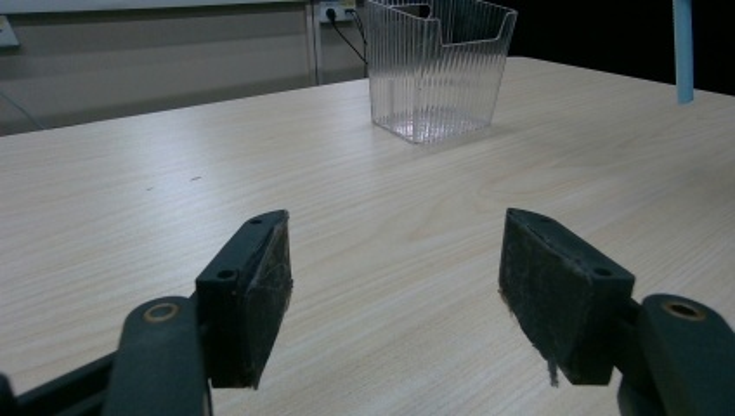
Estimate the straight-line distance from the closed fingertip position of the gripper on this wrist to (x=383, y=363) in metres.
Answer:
0.074

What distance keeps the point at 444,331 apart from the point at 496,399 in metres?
0.037

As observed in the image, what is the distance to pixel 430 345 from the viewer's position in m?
0.167

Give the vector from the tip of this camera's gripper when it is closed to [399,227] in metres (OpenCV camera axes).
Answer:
(0.011, 0.005, 0.137)

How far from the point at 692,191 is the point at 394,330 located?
0.946ft

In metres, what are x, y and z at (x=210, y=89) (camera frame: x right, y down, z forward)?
(-0.587, -0.445, 1.400)

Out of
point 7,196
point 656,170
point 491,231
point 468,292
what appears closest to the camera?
point 468,292

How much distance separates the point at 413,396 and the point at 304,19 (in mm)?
1600

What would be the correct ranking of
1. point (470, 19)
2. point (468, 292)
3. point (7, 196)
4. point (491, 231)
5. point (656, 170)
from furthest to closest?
point (470, 19) > point (656, 170) > point (7, 196) > point (491, 231) > point (468, 292)

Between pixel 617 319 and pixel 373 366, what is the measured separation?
0.364 feet

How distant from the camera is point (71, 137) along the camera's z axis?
390 mm

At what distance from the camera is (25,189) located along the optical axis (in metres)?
0.289

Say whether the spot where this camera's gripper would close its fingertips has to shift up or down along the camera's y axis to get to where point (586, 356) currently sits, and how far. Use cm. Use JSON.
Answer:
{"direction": "down", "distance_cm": 2.0}

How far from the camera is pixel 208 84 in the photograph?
1.387m

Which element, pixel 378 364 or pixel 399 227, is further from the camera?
pixel 399 227

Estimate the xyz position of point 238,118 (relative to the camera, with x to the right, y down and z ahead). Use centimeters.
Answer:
(-15.6, -10.8, 45.4)

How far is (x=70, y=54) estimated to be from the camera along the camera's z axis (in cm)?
114.3

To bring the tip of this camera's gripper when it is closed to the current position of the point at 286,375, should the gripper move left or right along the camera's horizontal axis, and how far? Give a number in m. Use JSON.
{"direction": "left", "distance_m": 0.043}

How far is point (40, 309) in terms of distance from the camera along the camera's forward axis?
0.182 meters

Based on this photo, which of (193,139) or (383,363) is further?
(193,139)

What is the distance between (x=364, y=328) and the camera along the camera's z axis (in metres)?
0.175

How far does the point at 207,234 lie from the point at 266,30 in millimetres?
1404

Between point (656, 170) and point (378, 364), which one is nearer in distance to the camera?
point (378, 364)

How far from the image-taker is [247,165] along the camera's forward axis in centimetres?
33.4

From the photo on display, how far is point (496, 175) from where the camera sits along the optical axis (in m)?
0.321

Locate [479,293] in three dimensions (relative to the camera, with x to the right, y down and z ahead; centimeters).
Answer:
(5.8, 4.5, 19.7)

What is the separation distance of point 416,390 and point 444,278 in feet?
0.235
